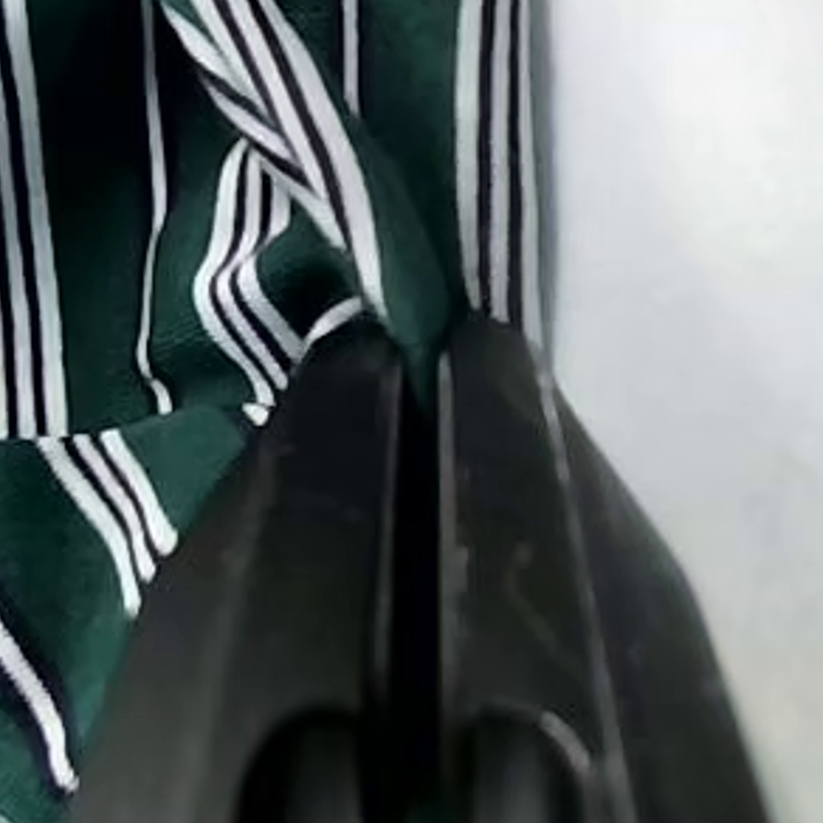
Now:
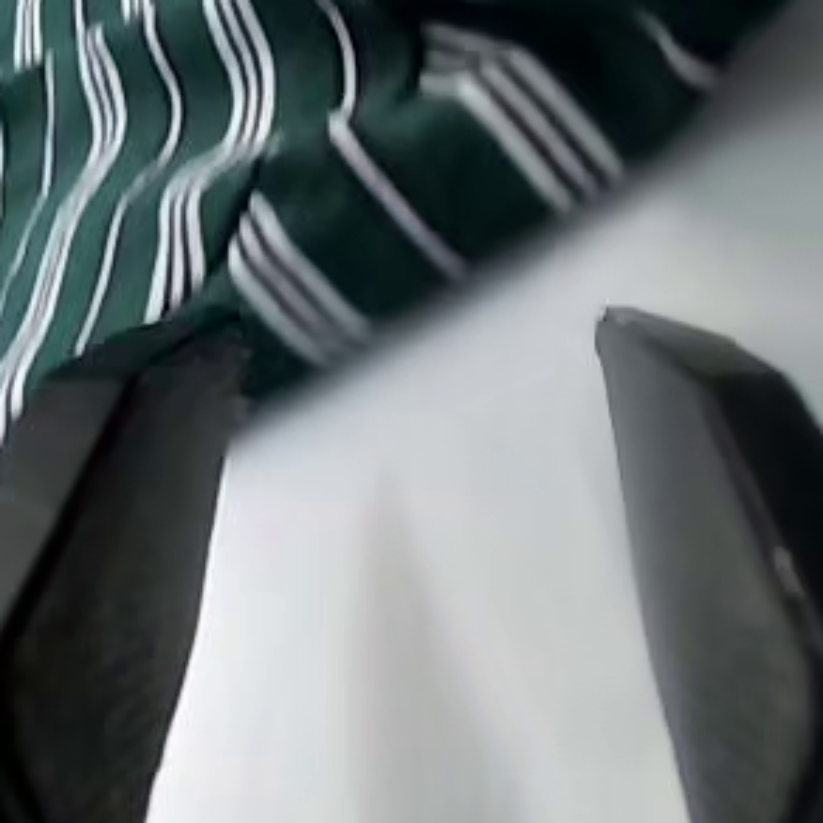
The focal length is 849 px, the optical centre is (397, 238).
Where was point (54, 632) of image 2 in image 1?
on the gripper
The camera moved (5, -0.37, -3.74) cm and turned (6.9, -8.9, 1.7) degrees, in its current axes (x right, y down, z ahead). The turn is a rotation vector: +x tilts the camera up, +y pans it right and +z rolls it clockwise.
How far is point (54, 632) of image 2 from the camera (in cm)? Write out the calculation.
Same point in image 1: it moves with the camera, so can't triangulate
Depth ≈ 5.7 cm
